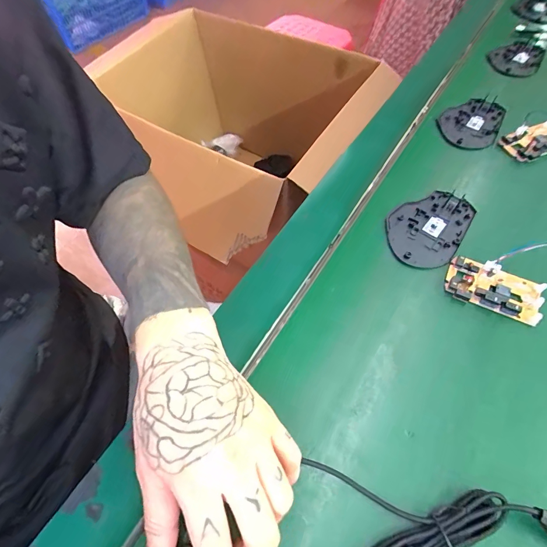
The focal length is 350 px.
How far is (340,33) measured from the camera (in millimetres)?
1284

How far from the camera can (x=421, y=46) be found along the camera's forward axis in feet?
3.523

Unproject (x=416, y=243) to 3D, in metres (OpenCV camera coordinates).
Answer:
(0.144, -0.030, 0.350)

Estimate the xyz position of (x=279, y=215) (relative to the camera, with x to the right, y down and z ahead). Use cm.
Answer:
(1.1, -10.2, 61.2)

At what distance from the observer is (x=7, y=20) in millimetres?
191

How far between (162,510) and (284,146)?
100.6 centimetres

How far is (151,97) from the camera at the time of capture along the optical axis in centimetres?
122.0

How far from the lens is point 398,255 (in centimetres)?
34.5

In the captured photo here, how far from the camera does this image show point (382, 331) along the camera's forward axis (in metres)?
0.311

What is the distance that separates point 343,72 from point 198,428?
79.7 cm

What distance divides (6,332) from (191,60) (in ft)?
3.420

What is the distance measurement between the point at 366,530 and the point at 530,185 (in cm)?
43.2

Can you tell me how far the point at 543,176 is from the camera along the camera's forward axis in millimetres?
426

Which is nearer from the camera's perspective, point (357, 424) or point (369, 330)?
point (357, 424)

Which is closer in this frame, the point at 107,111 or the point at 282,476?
the point at 282,476

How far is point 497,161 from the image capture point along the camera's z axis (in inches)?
16.89

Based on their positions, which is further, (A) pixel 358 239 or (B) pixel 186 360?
(A) pixel 358 239

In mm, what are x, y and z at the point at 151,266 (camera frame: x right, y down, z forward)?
(-94, -5, 268)

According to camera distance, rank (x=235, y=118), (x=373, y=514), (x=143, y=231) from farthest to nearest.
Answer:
(x=235, y=118), (x=143, y=231), (x=373, y=514)

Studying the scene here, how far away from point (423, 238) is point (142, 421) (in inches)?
11.86

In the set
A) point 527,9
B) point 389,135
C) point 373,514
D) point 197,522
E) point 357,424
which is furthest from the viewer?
point 527,9

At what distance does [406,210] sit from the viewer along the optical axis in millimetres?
377

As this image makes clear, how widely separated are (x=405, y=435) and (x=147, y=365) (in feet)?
0.646
